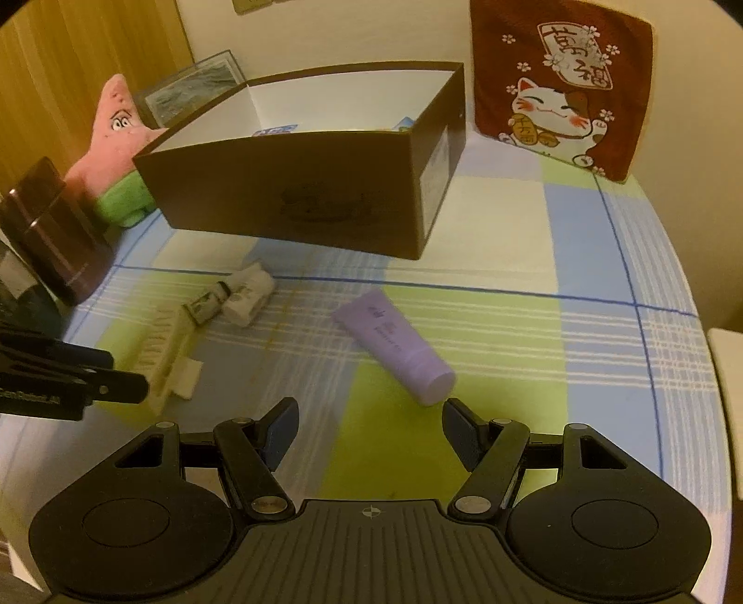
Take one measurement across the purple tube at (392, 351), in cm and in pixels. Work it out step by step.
Actual size ≈ 3.1 cm
Edge pixels: (381, 364), (415, 329)
Size in pixels = √((415 - 381)² + (364 - 329)²) = 49 px
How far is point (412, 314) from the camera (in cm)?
26.2
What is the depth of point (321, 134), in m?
0.217
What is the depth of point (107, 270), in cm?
37.3
